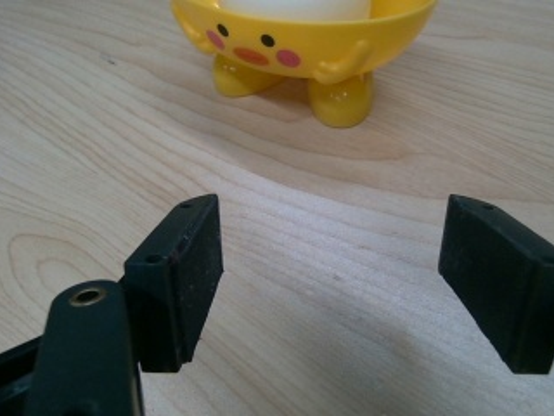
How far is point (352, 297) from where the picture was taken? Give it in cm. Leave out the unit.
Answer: 13.4
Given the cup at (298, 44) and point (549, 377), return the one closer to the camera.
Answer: point (549, 377)
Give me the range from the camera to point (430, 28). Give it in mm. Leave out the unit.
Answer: 214
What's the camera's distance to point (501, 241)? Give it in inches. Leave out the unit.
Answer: 3.0
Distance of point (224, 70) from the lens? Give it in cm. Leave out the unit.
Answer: 19.3
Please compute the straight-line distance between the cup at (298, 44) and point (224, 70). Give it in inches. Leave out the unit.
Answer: 2.5
